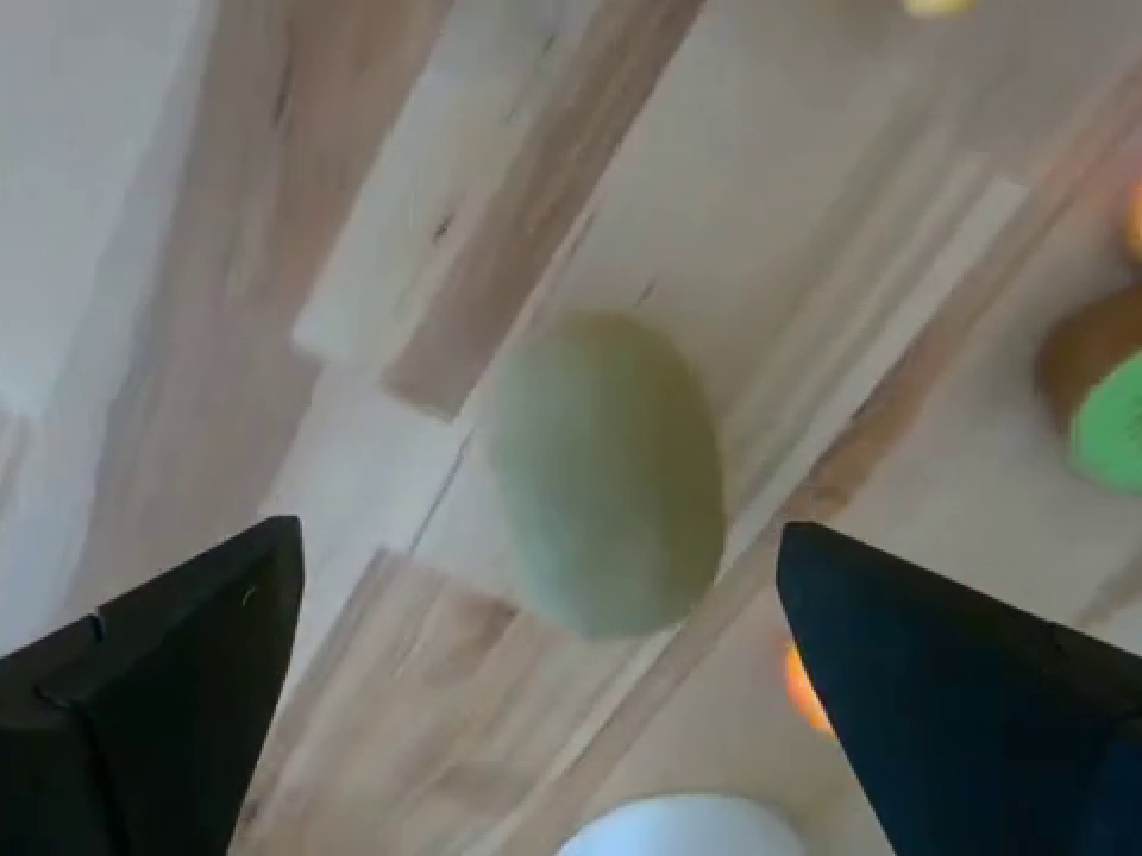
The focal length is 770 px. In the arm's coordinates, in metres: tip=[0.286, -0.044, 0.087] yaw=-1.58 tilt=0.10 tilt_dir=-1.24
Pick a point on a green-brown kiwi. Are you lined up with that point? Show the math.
Green-brown kiwi: pixel (610, 476)
Where the gripper would land: (482, 406)
Gap right in the picture ≈ 0.021 m
Gap up in the picture ≈ -0.003 m
Picture right, in the arm's axes = (cos(yaw), sin(yaw)) = (cos(-1.58), sin(-1.58)) = (-0.009, -1.000)
Picture up, in the arm's axes = (-sin(yaw), cos(yaw)) = (1.000, -0.009)
Move = gap right × picture right + gap up × picture up = 0.021 × (-0.009, -1.000) + (-0.003) × (1.000, -0.009) = (-0.003, -0.021) m
Goal = tip + move = (0.286, -0.044) + (-0.003, -0.021) = (0.283, -0.065) m
Distance to move = √((-0.003)² + (-0.021)²) = 0.021 m
Lined up (within 0.02 m)? 0.021 ≥ 0.02, so no
